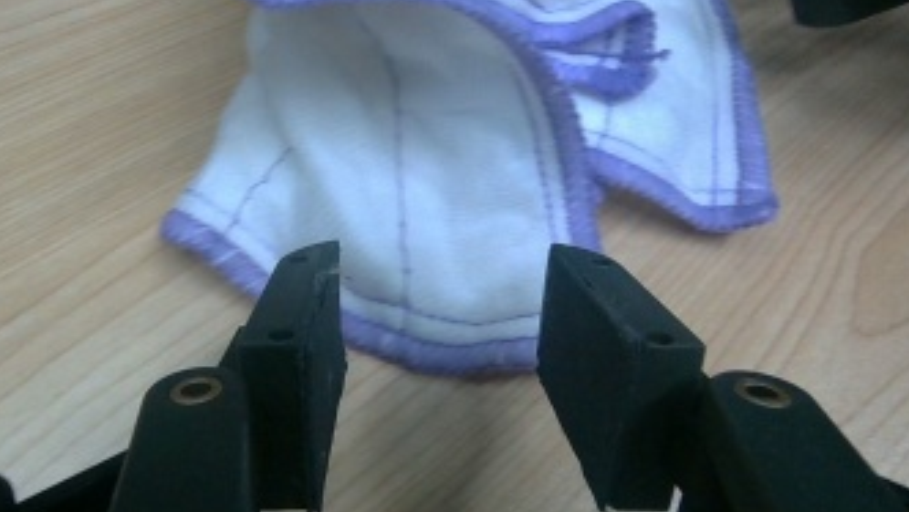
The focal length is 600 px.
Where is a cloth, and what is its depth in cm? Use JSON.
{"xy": [483, 83], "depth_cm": 13.1}
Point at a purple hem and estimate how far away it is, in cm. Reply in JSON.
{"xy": [502, 357], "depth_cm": 12.2}
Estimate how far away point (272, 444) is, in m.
0.07
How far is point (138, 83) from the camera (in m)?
0.17
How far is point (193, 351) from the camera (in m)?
0.13
